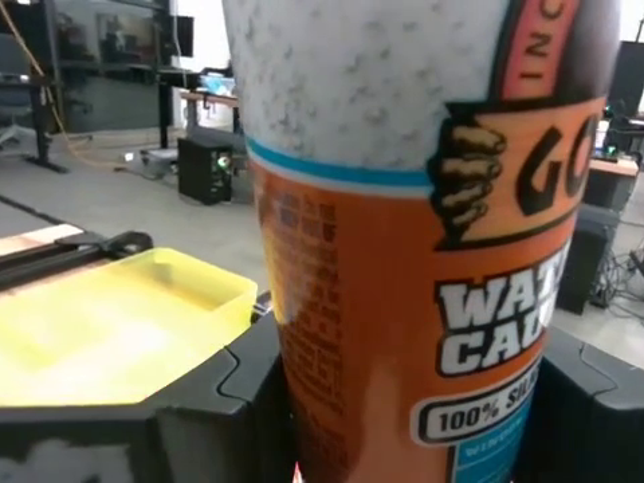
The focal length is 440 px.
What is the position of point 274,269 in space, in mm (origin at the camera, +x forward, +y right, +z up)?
(64, -7, -4)

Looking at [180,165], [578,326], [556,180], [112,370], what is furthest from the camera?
[180,165]

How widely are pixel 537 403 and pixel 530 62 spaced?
54mm

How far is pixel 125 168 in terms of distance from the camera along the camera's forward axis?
4.328 meters

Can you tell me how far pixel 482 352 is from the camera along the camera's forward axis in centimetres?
5.5

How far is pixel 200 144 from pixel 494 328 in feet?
12.065

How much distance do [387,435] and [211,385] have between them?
0.086 feet

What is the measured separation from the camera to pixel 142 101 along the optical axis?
4891mm

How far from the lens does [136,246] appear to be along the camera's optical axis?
75.2cm

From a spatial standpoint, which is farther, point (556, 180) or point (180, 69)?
point (180, 69)

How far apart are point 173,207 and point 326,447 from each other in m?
3.640

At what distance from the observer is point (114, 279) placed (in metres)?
0.597

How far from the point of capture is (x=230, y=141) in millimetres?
3605

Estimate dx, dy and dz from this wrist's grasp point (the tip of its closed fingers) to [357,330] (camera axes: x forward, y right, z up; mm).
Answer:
(-52, -15, 6)

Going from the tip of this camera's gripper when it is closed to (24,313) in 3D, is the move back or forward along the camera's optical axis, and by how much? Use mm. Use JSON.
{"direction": "forward", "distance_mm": 401}

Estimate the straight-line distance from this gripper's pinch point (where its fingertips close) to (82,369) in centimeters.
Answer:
48.8

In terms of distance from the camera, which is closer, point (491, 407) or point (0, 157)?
point (491, 407)

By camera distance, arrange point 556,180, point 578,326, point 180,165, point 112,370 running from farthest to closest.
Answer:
point 180,165, point 578,326, point 112,370, point 556,180

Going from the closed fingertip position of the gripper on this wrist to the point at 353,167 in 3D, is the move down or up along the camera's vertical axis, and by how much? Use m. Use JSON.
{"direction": "up", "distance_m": 0.026}

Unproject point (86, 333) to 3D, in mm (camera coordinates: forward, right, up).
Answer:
(552, -285, -112)

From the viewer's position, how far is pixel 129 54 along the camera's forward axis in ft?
15.302

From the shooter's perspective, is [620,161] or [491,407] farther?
[620,161]

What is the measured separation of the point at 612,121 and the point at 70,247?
2823mm

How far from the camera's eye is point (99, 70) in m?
4.631

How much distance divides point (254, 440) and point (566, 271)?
2691 mm

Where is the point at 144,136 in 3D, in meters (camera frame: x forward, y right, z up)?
(4.989, -1.963, 1.172)

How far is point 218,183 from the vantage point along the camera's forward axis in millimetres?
3617
